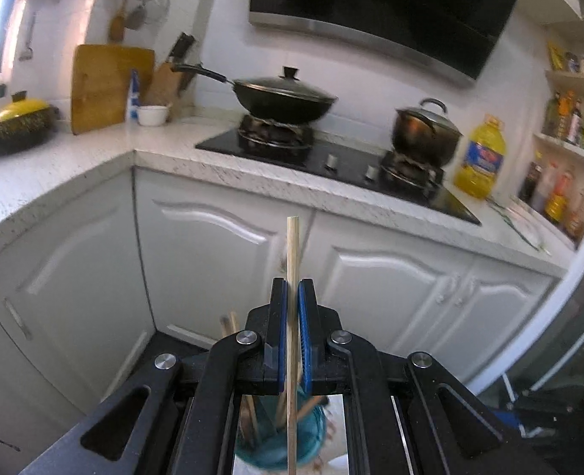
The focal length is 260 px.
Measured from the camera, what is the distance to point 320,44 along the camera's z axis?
2.648 ft

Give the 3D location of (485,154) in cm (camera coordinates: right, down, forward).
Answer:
(76.6, -31.8, 78.1)

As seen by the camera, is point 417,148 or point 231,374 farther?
point 417,148

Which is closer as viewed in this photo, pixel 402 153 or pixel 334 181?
pixel 334 181

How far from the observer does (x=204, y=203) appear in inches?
22.53

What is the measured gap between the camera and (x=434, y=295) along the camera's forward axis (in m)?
0.632

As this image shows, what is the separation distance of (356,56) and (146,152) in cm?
83.8

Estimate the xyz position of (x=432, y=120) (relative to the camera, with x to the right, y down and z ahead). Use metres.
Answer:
(0.385, -0.315, 0.588)

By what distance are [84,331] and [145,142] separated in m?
0.501

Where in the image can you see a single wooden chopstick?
[293, 254]

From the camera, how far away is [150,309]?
83.1cm

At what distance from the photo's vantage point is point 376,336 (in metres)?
0.735

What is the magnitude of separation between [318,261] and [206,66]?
922mm

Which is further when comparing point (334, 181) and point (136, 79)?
point (136, 79)

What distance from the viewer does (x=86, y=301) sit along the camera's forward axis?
1.513 ft

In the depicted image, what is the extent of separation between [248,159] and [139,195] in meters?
0.305

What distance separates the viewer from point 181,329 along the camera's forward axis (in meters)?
0.857

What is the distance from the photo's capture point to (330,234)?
574 millimetres
